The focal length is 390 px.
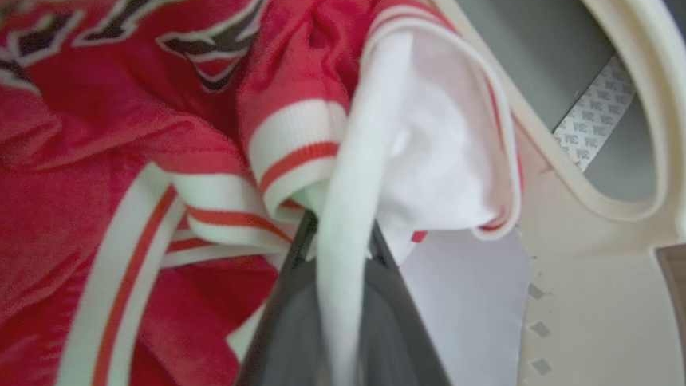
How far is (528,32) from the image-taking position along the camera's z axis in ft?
1.001

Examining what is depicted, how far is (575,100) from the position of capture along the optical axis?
31.0cm

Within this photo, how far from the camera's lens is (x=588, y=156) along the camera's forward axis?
0.305 meters

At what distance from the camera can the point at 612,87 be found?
1.041ft

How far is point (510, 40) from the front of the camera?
29.6 centimetres

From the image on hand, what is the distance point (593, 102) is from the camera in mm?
312

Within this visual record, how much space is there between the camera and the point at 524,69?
296 mm

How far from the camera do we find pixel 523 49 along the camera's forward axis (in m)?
0.300
